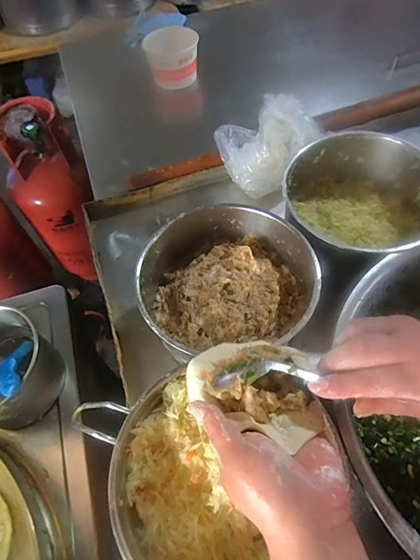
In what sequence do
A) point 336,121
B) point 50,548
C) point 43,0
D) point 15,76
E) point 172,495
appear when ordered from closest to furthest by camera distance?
point 172,495 → point 50,548 → point 336,121 → point 43,0 → point 15,76

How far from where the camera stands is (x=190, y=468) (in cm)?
34.6

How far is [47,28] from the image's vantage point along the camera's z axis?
1754 mm

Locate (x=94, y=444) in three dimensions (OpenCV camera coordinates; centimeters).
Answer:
(-20.5, 29.2, 66.5)

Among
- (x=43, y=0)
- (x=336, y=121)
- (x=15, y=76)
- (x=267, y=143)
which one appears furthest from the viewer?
(x=15, y=76)

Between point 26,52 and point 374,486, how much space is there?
6.856 feet

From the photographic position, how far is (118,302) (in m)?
0.560

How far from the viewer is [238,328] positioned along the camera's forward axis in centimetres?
45.4

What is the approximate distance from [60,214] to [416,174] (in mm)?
962

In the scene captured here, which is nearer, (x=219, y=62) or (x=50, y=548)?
(x=50, y=548)

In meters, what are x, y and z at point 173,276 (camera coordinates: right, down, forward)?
(-0.052, -0.005, 0.536)

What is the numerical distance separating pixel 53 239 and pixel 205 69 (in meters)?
0.705

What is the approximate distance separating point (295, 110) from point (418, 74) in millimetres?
424

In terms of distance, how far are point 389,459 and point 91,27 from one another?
211.5 cm

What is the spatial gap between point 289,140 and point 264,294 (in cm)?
29.8

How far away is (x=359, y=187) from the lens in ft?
2.006

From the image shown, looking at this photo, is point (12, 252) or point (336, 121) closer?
point (336, 121)

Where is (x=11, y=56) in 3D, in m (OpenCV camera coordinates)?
(-0.910, -1.024, 1.723)

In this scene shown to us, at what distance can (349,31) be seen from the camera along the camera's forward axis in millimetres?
1006

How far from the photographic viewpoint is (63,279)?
4.763ft

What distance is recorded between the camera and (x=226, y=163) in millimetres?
632

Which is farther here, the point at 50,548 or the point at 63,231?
the point at 63,231

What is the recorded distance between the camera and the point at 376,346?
27.9 centimetres
